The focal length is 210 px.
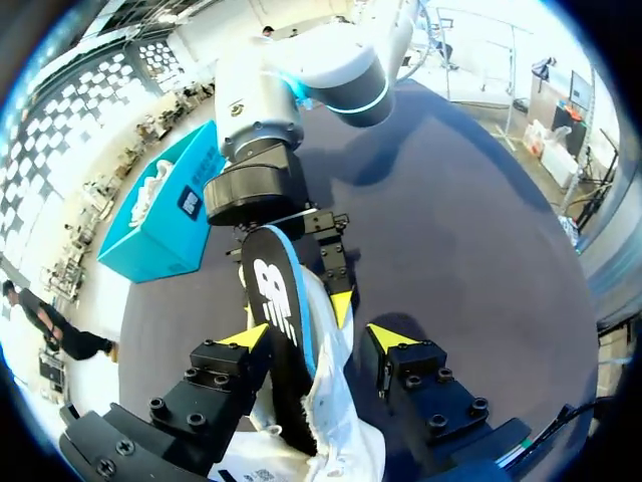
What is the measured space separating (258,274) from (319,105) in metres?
0.626

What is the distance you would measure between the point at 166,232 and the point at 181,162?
14.8cm

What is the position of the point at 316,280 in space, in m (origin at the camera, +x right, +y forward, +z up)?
(-0.002, 0.180, -0.030)

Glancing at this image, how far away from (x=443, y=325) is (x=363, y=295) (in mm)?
100

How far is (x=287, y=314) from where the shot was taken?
134 mm

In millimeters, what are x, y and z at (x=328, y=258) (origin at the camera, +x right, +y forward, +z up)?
(8, 192, -11)

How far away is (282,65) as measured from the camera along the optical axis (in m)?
0.172

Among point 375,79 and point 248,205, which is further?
point 375,79

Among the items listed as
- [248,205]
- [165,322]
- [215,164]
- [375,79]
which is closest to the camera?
[248,205]

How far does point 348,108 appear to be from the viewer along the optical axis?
229 millimetres

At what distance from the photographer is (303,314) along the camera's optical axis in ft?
0.422

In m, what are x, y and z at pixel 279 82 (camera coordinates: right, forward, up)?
(-0.043, 0.177, 0.176)

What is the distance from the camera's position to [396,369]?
0.225ft

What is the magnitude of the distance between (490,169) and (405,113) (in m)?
0.258

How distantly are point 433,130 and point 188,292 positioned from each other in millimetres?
589

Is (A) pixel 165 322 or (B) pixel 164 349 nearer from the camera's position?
(B) pixel 164 349

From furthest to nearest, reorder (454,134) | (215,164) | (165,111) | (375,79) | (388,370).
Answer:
(165,111), (215,164), (454,134), (375,79), (388,370)

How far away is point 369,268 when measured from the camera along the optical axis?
25.3cm

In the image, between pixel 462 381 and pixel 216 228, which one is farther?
pixel 216 228

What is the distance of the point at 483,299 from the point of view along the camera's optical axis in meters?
0.185

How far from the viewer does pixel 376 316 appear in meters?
0.220

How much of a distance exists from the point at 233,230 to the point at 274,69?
27.9 cm

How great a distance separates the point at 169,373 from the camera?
24.8 cm
